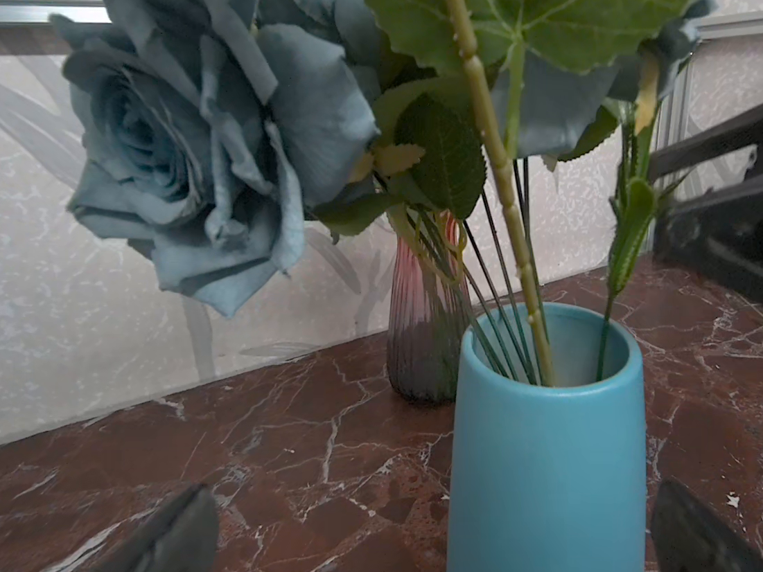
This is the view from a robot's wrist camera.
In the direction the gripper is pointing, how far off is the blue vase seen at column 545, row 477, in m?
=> 0.046 metres
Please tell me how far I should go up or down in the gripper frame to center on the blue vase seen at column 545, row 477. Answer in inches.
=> down 2.0 inches
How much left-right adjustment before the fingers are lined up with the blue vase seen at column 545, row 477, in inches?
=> right 1.5 inches
